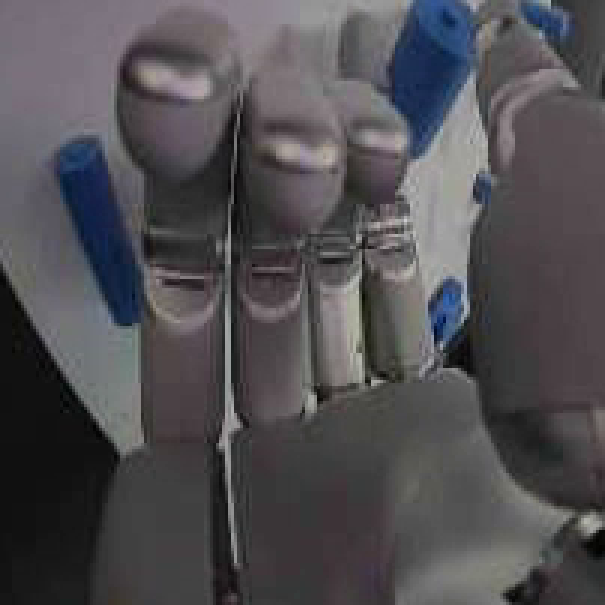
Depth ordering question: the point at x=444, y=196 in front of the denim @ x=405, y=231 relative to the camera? No denim visible
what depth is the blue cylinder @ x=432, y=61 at 13.3 cm
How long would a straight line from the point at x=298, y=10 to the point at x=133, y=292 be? 9.6 cm
